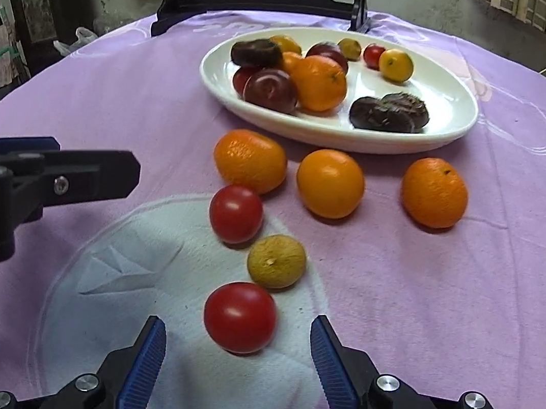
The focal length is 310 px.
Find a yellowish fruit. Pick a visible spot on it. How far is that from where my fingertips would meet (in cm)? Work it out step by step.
Where the fingertips would meet: at (241, 329), depth ~ 12.9 cm
Yellowish fruit: at (277, 261), depth ~ 13.7 cm
Ahead = object depth - fingertip depth = 13.7 - 12.9 = 0.8 cm
Right of the fingertips ~ 1.6 cm
Down from the fingertips ~ -2.8 cm
Total distance = sqrt(ahead**2 + right**2 + down**2) = sqrt(0.8**2 + 1.6**2 + (-2.8)**2) = 3.3 cm
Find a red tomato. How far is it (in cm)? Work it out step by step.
Location: (236, 213)
Edges: (236, 185), (236, 244)
Apparent size = 244 - 185 = 59 px
Actual size ~ 3.1 cm
Distance from the camera = focal length * actual size / apparent size = 310 * 3.1 / 59 = 16.3 cm
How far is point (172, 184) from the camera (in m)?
0.20
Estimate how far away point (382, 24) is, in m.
0.40
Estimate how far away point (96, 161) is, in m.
0.10
